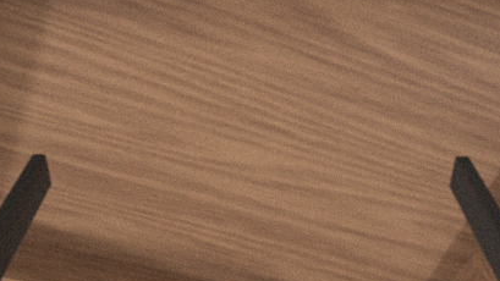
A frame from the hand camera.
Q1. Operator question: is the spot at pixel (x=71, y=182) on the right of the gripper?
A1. no

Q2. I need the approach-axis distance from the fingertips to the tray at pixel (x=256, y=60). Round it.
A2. 9 cm

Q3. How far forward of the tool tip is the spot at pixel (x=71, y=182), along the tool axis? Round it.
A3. 8 cm

